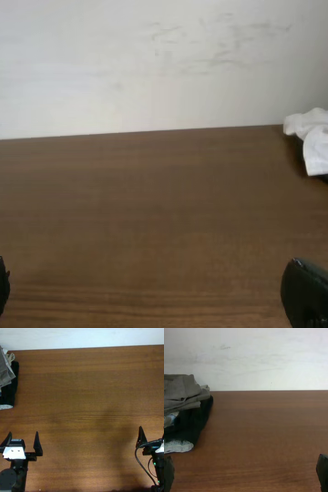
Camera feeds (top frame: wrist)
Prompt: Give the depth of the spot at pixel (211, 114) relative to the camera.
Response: around 62.2cm

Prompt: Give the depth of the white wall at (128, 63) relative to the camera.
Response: around 56.5cm

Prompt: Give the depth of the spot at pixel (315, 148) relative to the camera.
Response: around 47.5cm

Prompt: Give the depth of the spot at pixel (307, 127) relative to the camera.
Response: around 53.1cm

